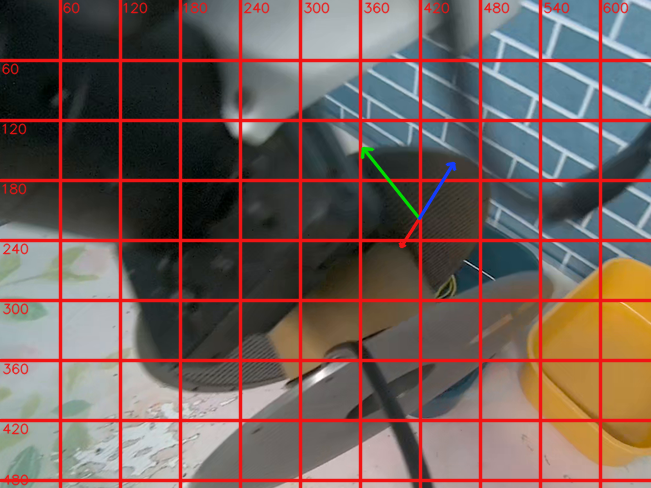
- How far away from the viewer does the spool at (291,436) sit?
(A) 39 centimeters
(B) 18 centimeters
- (B) 18 centimeters
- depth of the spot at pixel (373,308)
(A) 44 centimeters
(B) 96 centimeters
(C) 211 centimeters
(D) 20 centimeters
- (D) 20 centimeters
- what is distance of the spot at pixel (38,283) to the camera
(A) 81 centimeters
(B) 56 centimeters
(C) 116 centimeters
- (B) 56 centimeters
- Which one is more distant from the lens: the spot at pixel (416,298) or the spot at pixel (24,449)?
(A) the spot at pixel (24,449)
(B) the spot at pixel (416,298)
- (A) the spot at pixel (24,449)
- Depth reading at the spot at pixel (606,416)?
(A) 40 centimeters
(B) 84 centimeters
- (A) 40 centimeters
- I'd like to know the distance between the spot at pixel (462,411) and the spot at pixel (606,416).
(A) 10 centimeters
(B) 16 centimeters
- (B) 16 centimeters
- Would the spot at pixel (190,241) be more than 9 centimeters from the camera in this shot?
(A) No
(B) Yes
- (B) Yes
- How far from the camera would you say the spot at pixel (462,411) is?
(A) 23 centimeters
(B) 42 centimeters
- (B) 42 centimeters
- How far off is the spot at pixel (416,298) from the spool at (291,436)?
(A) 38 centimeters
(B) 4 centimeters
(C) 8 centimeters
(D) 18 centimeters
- (C) 8 centimeters
